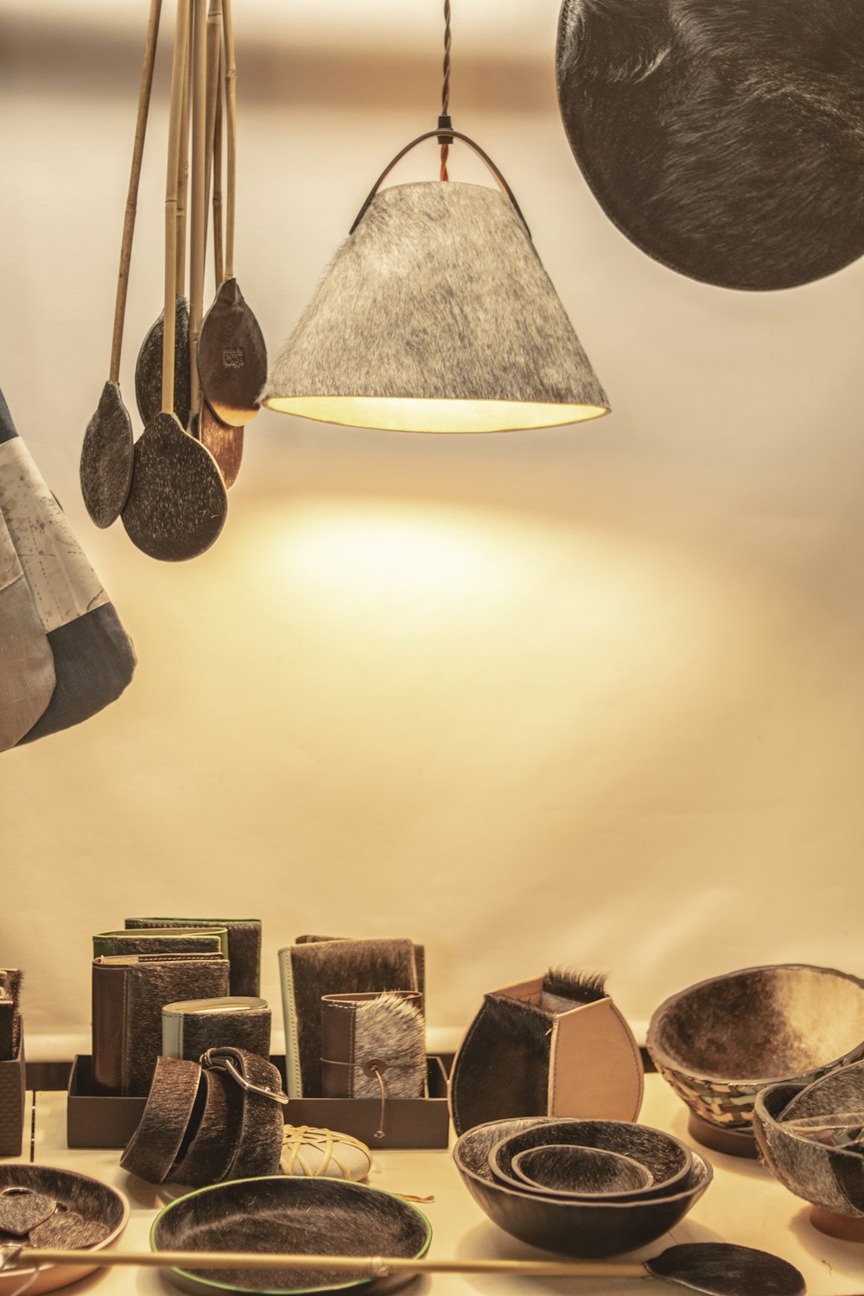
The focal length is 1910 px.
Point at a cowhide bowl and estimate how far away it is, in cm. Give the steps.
Pixel: (568, 1213)
Edge pixels: (461, 1174), (674, 1226)
Span in pixels = sqrt((674 - 461)^2 + (1226 - 1174)^2) = 219 px
Physical span: about 23.2 cm
Distance = focal length * physical span / span in pixels = 1910 * 23.2 / 219 = 202.3 cm
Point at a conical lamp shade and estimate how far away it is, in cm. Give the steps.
Pixel: (435, 324)
Edge pixels: (298, 324), (570, 324)
Span in pixels = 570 - 298 = 272 px
Physical span: about 27.6 cm
Distance = focal length * physical span / span in pixels = 1910 * 27.6 / 272 = 193.8 cm
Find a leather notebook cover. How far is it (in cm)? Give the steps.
Pixel: (332, 979)
Edge pixels: (288, 1093), (376, 940)
Span in pixels = sqrt((376 - 288)^2 + (1093 - 940)^2) = 177 px
Physical span: about 22.2 cm
Distance = focal length * physical span / span in pixels = 1910 * 22.2 / 177 = 239.6 cm
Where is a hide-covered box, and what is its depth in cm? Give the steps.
Pixel: (300, 1111)
Edge pixels: (66, 1111), (447, 1114)
Span in pixels = sqrt((447 - 66)^2 + (1114 - 1111)^2) = 381 px
Physical span: about 45.9 cm
Distance = focal length * physical span / span in pixels = 1910 * 45.9 / 381 = 230.1 cm
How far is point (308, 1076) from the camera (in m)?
2.382
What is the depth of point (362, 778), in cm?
260.3
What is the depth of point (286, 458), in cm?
255.4
